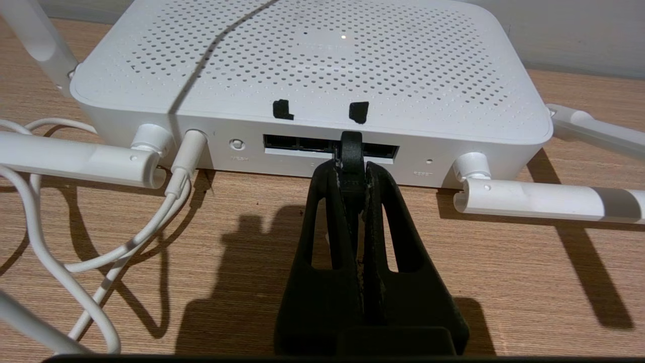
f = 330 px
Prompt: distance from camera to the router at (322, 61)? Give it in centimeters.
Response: Maybe 16.1 centimeters.

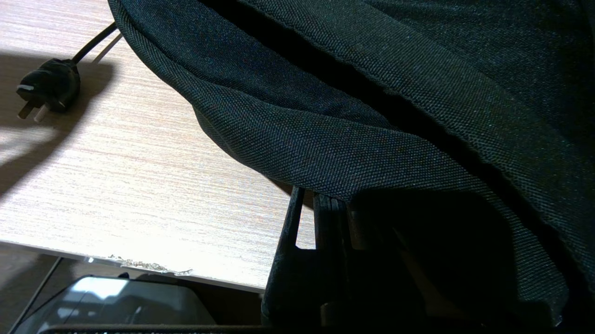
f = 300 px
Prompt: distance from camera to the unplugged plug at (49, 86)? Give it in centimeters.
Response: Maybe 20.0 centimeters.

